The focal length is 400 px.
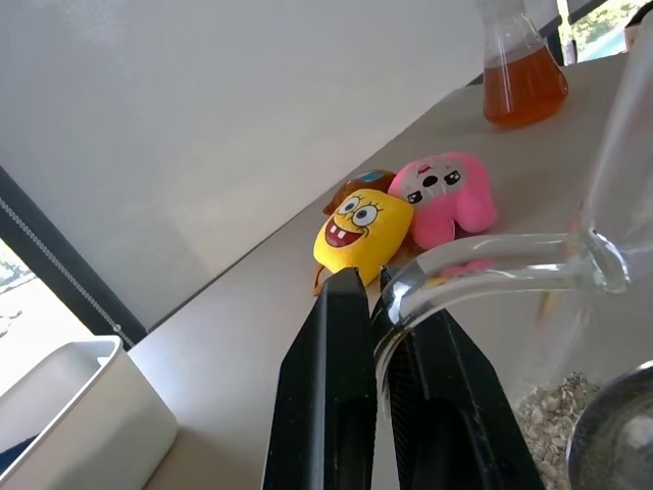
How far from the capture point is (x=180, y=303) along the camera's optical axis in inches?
24.76

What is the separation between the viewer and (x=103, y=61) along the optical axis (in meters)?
0.548

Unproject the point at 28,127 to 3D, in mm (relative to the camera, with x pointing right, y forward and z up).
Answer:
(-391, 518, 158)

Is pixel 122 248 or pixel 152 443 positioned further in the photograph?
pixel 122 248

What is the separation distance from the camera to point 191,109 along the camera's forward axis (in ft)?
2.030

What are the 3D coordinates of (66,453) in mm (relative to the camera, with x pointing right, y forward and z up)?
(-145, 221, -114)

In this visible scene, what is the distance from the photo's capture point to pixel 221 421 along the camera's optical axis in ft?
0.988

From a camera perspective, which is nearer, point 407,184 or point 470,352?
point 470,352

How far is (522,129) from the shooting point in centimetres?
47.6

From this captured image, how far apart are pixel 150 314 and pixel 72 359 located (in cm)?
31.3

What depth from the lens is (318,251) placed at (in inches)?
14.81

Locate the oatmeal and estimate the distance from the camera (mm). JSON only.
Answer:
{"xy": [556, 407], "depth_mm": 179}

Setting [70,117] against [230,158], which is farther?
[230,158]

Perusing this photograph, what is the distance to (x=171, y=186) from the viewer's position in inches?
24.38

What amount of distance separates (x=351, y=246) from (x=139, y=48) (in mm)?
464

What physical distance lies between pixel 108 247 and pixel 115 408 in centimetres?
39.1

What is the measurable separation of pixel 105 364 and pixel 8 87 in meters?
0.463

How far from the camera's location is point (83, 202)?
1.836 ft
